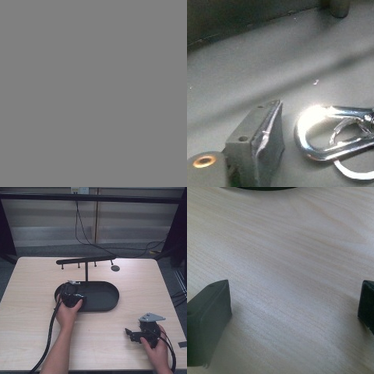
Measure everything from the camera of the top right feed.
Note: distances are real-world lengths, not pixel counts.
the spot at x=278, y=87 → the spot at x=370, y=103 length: 4.9 centimeters
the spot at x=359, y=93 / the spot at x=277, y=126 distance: 5.5 centimeters
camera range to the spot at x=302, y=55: 12.9 centimeters
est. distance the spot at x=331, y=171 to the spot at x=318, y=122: 2.4 centimeters
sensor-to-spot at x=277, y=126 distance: 8.6 centimeters
